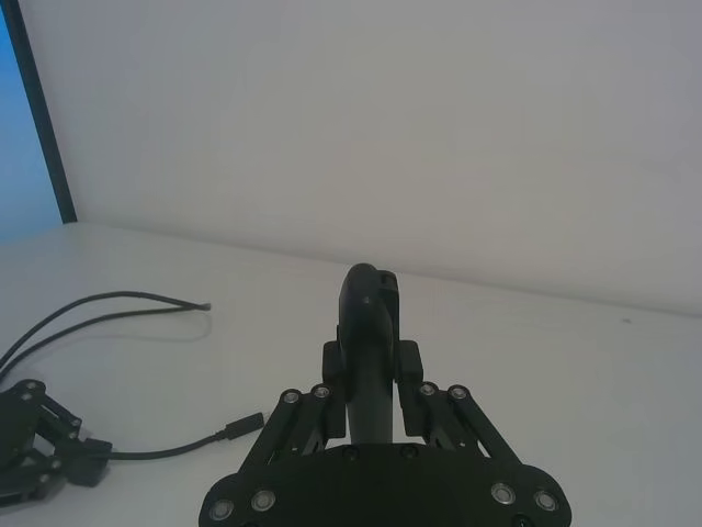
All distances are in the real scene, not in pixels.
Q1. Distance between point (484, 219) and point (116, 316) please
Roughly is fine.
A1. 17 in

Q2. Which has more distance from the camera: point (165, 504) or point (621, 111)?
A2. point (621, 111)

Q3. How far does the camera sit from point (119, 175)? Roughly is fine.
A3. 26 in

Q4. For this image, determine the depth of point (484, 219). Roughly is fine.
A4. 20 in

Q5. So how far away from us is point (302, 262) in this picture? Roughly is fine.
A5. 23 in

Q6. At what distance from the camera does point (654, 402) appear? Roughly is fine.
A6. 14 in

